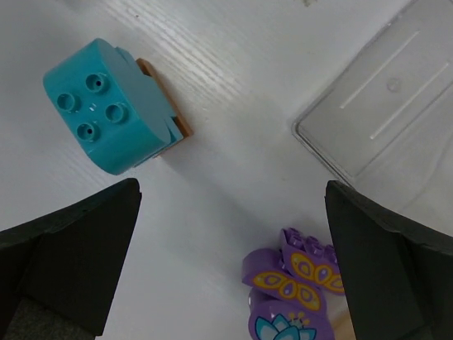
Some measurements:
L/R offset to the small purple plastic toy brick at (x=311, y=262) from the tips in centimetres? Answer: right: 5.1 centimeters
Please find the distance between the small teal brick at (x=114, y=107) and the gripper's fingertips. Answer in centimetres. Answer: 6.4 centimeters
